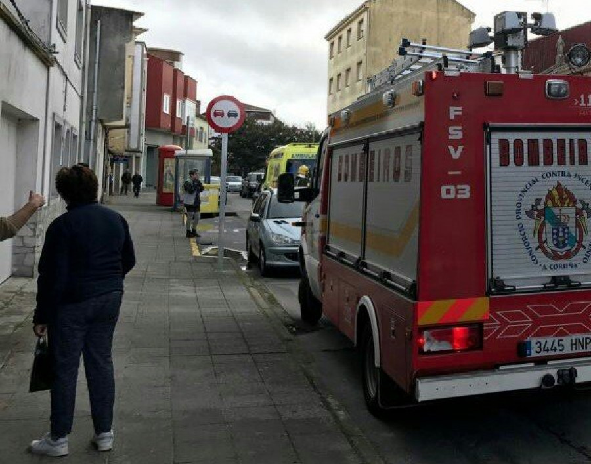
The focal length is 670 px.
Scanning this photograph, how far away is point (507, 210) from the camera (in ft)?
13.7

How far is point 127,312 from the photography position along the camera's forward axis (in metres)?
8.33

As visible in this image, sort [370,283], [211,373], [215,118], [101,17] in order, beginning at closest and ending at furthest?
[370,283] → [211,373] → [215,118] → [101,17]

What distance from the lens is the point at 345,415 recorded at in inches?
197

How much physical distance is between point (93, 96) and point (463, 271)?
16.2m

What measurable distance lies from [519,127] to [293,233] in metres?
8.07

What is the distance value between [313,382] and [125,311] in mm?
3517

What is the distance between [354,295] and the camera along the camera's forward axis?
17.9 feet

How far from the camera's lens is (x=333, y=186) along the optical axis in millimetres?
6492

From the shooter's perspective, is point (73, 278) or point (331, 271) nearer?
point (73, 278)

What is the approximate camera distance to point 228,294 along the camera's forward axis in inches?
392

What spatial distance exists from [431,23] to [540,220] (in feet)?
175

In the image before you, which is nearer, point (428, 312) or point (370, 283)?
point (428, 312)

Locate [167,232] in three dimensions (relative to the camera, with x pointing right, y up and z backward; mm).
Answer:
(-3656, -19, -19281)

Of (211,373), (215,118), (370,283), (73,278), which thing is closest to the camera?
(73,278)

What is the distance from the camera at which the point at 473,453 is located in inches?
173

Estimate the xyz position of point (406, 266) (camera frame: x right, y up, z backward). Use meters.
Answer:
(0.71, -0.22, -4.28)

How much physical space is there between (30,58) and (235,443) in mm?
7278

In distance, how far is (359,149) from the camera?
18.3 feet

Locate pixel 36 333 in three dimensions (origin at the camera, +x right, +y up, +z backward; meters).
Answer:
(-1.51, -0.59, -3.92)

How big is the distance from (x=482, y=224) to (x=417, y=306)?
0.64 m

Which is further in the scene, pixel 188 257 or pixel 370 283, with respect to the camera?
pixel 188 257

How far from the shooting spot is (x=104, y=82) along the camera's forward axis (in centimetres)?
1980
